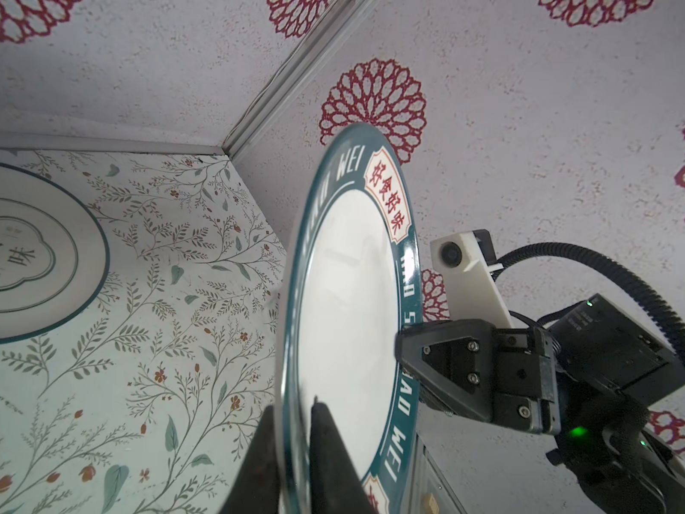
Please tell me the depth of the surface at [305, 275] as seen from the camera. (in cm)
8.0 centimetres
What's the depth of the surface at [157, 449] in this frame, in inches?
10.6 inches
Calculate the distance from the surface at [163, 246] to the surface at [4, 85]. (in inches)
9.3 inches
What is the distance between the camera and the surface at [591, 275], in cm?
56.0 centimetres
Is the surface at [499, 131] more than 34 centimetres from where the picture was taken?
yep
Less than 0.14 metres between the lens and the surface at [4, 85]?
nope
